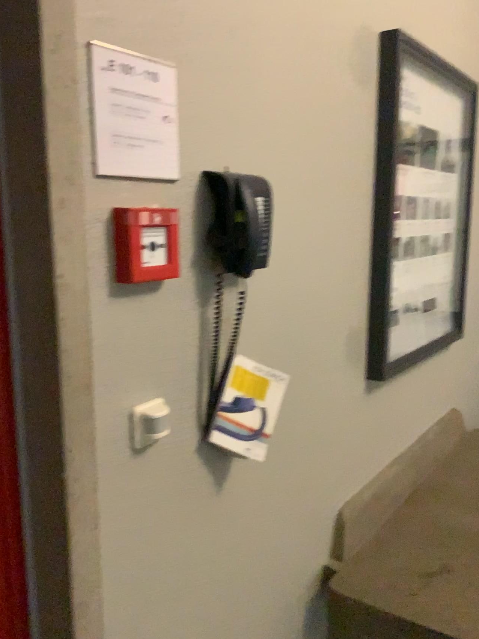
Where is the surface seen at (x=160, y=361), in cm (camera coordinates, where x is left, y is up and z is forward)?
(16, -8, 118)

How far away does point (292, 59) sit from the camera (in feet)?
4.78

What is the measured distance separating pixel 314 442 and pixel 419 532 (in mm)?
631

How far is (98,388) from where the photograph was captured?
1055mm

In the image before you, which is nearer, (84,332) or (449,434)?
(84,332)

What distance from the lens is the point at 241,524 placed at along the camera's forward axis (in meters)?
1.47

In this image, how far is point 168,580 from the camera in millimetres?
1258

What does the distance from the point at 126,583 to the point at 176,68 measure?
38.8 inches

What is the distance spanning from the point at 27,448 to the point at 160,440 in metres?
0.28

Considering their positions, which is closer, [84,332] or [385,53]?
[84,332]

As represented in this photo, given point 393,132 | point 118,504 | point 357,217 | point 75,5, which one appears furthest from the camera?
point 393,132

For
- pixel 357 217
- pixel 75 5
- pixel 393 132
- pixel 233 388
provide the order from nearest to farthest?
pixel 75 5
pixel 233 388
pixel 357 217
pixel 393 132

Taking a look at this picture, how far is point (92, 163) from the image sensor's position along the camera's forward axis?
100 cm

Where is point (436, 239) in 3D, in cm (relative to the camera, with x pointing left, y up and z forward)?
(-77, 31, 237)

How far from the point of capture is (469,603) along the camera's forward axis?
1.71 m

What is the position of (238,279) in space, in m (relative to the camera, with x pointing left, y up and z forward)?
(0.00, 0.09, 1.32)

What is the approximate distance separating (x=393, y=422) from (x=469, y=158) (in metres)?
1.29

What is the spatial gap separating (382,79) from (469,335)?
1.62 meters

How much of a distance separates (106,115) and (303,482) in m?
1.15

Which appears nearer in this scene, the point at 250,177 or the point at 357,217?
the point at 250,177

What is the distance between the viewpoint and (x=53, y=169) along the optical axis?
918 millimetres

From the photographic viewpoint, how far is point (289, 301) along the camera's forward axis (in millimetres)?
1560

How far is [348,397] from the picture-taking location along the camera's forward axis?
1922mm
